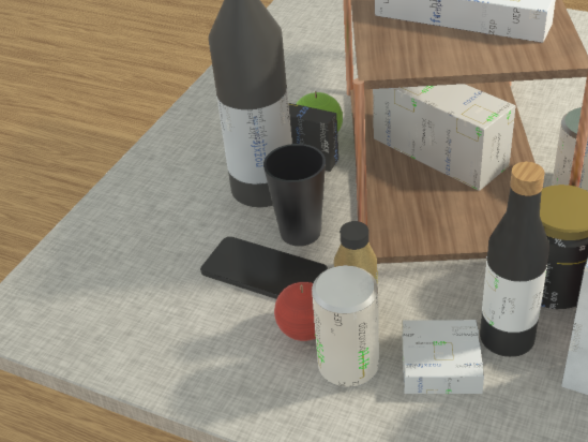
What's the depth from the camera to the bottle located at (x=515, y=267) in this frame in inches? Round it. 35 inches
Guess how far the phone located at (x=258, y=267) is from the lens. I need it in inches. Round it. 43 inches
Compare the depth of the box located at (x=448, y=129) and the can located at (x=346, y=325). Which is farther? the box
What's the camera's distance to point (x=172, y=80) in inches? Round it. 109 inches
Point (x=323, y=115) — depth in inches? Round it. 47 inches
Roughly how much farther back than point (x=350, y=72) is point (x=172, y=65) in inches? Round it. 59 inches
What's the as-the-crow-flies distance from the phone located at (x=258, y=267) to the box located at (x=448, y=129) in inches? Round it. 12 inches
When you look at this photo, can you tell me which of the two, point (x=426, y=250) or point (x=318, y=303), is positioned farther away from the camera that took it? point (x=426, y=250)
